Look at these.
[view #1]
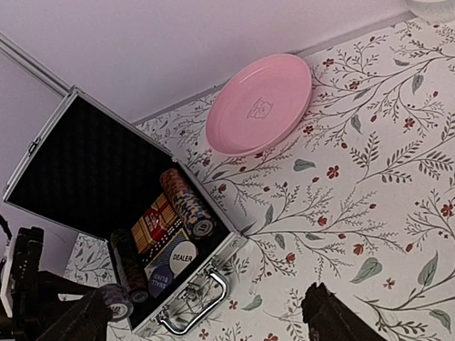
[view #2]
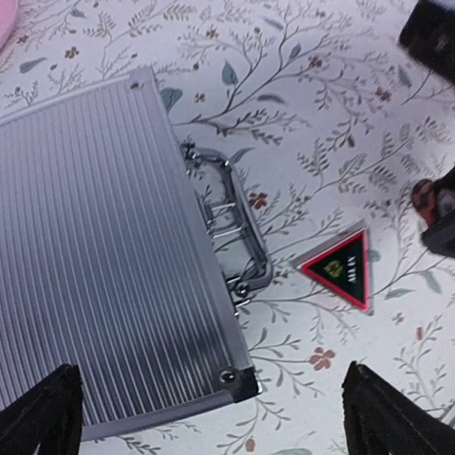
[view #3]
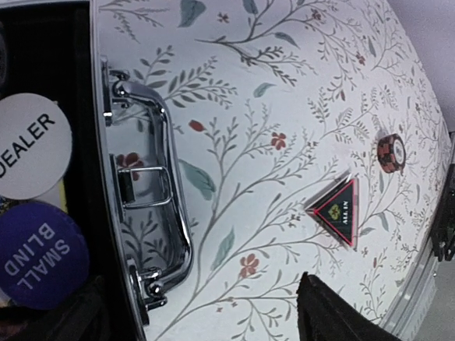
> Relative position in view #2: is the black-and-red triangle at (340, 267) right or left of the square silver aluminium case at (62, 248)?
Right.
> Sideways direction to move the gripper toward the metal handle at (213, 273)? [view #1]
Right.
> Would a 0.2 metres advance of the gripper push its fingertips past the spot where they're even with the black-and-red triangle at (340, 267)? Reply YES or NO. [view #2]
YES.
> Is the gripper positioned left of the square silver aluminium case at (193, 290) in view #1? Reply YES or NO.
NO.
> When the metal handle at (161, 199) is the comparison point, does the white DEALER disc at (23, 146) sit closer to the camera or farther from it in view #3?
Closer.
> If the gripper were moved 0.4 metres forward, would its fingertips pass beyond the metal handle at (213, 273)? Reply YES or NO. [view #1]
YES.
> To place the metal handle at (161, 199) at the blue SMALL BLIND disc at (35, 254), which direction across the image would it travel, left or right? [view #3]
Left.
